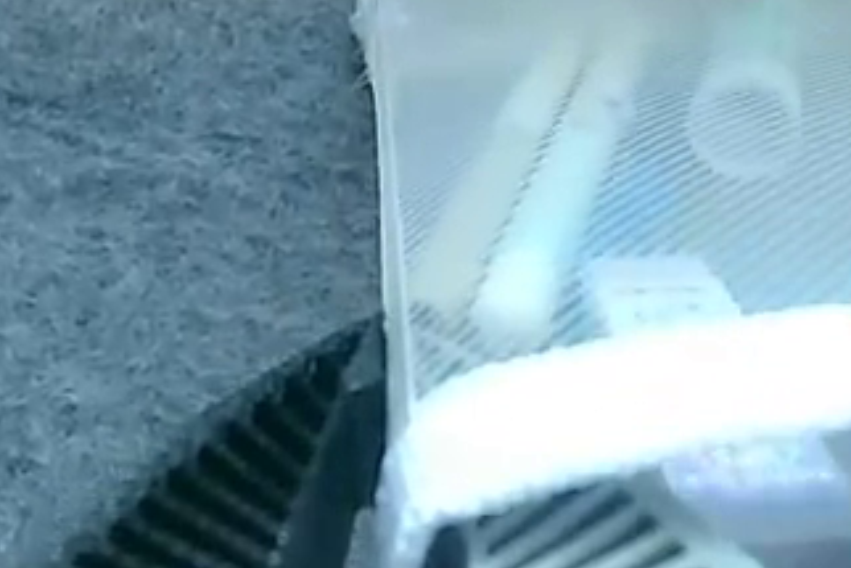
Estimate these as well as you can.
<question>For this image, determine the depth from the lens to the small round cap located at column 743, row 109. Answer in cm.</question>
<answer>26.8 centimeters</answer>
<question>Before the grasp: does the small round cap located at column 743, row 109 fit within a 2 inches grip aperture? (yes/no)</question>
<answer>yes</answer>
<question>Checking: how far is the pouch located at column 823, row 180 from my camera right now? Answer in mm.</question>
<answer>259 millimeters</answer>
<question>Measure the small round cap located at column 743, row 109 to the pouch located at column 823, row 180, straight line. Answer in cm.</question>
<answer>2.4 centimeters</answer>
